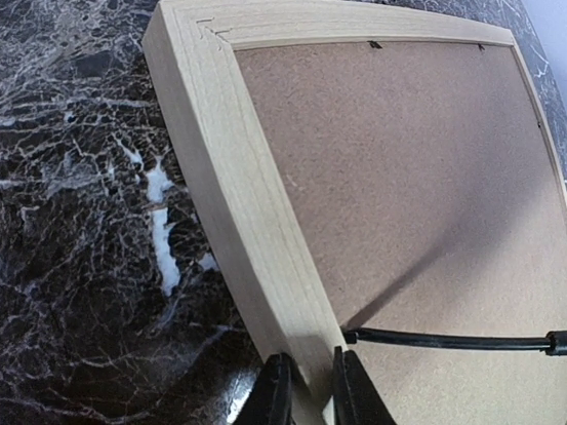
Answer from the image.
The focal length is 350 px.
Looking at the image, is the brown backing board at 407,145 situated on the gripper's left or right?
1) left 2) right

2

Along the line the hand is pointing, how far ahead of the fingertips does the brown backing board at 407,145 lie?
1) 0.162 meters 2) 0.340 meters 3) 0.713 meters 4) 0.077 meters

4

